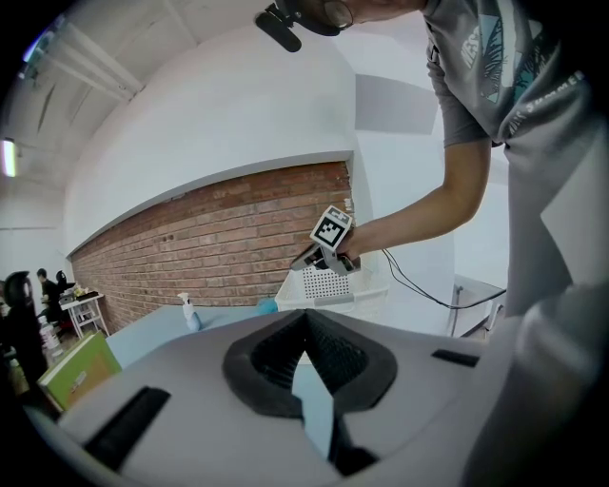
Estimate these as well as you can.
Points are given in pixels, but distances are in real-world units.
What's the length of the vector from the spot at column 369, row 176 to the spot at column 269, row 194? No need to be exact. 45 centimeters
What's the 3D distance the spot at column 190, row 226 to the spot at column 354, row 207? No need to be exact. 89 centimeters
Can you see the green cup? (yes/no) No
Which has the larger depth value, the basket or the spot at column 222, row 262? The spot at column 222, row 262
